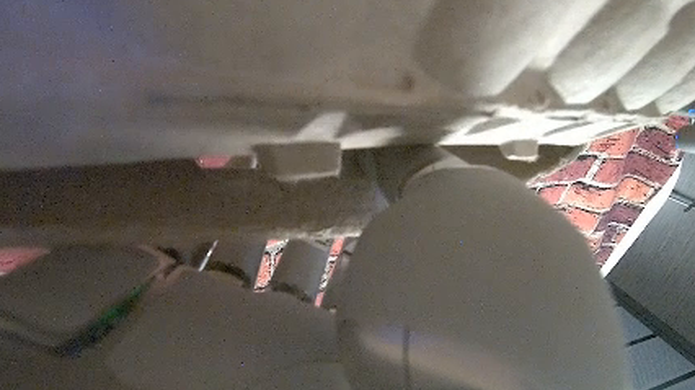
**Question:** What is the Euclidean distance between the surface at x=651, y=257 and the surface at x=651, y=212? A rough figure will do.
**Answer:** Approx. 1262 millimetres

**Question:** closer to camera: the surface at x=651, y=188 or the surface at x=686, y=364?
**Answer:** The surface at x=651, y=188

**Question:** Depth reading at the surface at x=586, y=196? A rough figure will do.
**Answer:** Approx. 953 millimetres

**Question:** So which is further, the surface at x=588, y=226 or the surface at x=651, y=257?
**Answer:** The surface at x=651, y=257

